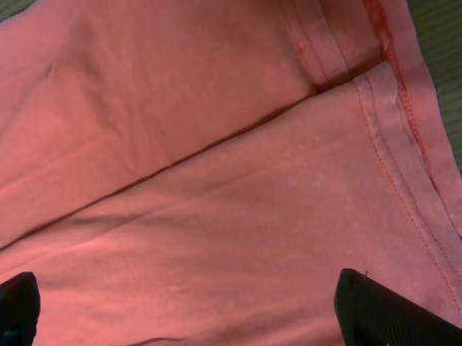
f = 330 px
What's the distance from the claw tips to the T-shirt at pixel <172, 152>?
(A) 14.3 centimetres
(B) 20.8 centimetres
(A)
